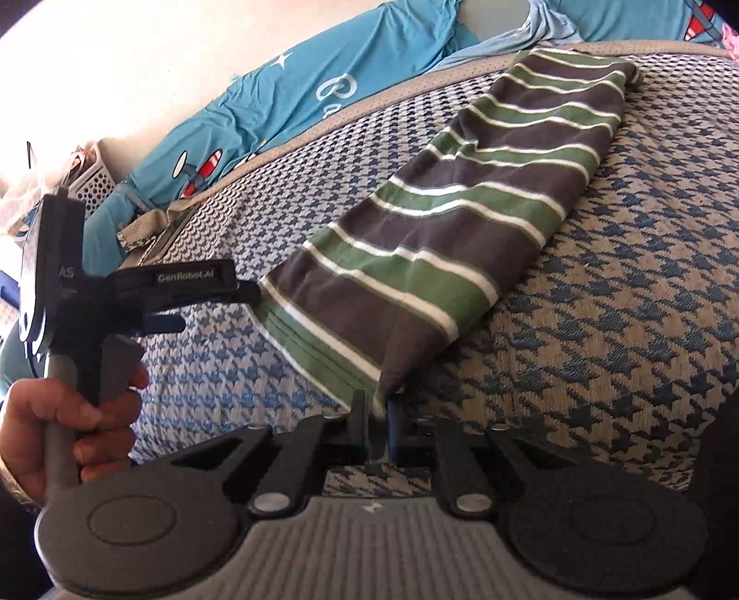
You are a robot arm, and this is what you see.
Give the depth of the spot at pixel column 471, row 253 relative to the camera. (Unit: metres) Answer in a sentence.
The spot at pixel column 471, row 253 lies at roughly 0.194 m from the camera.

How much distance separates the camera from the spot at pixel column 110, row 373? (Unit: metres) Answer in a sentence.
The camera sees the spot at pixel column 110, row 373 at a depth of 0.172 m.

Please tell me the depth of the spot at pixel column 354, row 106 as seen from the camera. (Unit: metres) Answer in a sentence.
Measured from the camera, the spot at pixel column 354, row 106 is 0.493 m away.

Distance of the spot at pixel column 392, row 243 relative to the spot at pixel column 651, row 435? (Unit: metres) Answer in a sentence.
The segment joining the spot at pixel column 651, row 435 and the spot at pixel column 392, row 243 has a length of 0.213 m.

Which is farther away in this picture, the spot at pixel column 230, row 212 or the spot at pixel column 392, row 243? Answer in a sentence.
Of the spot at pixel column 230, row 212 and the spot at pixel column 392, row 243, the one sitting further away is the spot at pixel column 230, row 212.

